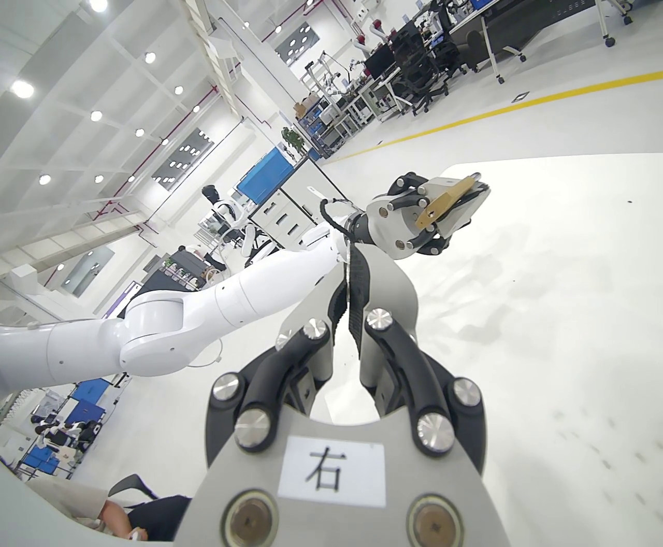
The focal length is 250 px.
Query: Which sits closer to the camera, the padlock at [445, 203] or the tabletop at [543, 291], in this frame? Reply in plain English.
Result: Pretty sure it's the padlock.
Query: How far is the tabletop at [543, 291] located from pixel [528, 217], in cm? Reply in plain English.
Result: roughly 13.9 centimeters
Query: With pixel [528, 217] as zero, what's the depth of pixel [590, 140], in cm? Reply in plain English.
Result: It's 88.6 centimeters deeper.
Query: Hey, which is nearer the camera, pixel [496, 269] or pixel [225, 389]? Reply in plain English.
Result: Pixel [225, 389] sits closer.
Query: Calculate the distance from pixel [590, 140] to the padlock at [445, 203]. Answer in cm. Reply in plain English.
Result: Roughly 181.2 centimeters.
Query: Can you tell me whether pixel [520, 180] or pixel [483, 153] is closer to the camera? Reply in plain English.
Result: Should be pixel [520, 180].
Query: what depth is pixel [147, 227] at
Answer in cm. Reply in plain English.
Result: Somewhere near 550.6 centimeters.
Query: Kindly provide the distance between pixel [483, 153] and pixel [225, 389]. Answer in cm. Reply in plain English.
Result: I get 239.0 centimeters.
